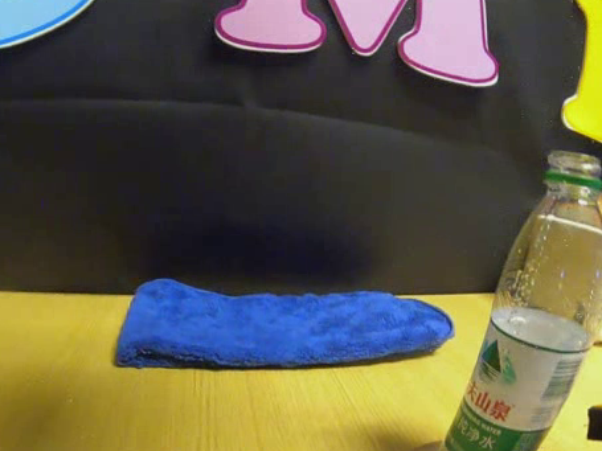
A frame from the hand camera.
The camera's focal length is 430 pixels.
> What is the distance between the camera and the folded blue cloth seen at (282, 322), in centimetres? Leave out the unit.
45.4
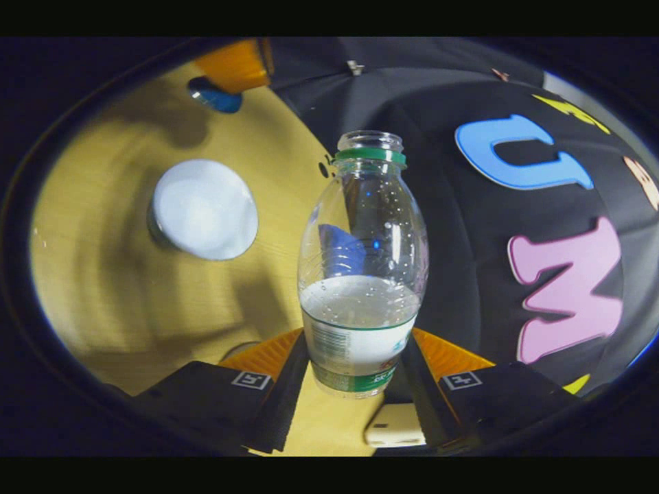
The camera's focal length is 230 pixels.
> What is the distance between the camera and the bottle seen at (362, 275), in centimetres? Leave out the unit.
9.1
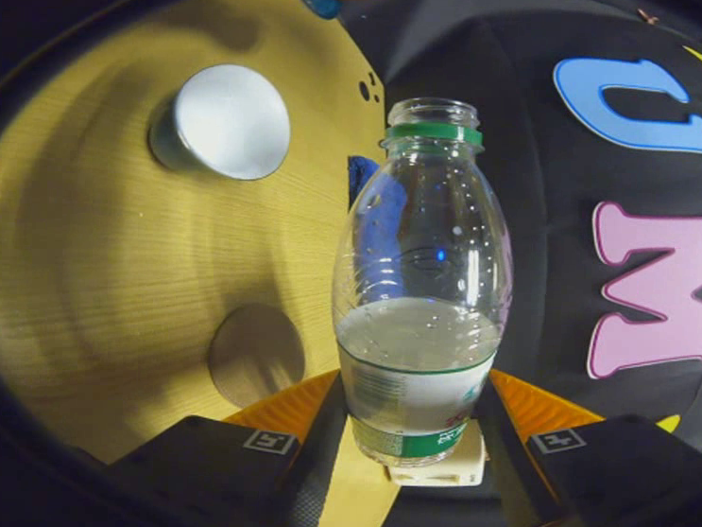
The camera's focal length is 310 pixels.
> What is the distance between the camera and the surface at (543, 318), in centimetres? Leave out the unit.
43.1
